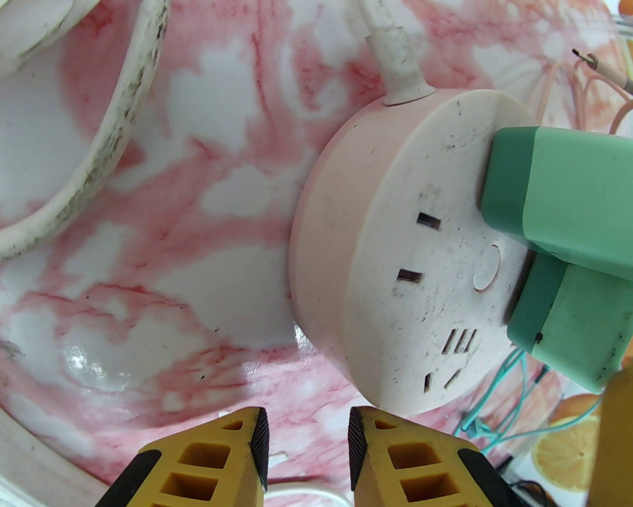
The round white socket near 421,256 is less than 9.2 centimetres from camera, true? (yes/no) yes
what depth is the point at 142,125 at Its depth is about 6.2 centimetres.
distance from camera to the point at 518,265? Roughly 9.2 centimetres.
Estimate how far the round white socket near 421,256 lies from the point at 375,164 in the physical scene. They're about 2.2 centimetres apart.
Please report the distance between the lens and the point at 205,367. Somewhere near 8.8 centimetres.
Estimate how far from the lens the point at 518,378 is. It's about 21.5 centimetres away.
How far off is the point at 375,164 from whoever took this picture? Approximately 6.3 centimetres.
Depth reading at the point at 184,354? The camera is 8.4 centimetres from the point at 184,354.
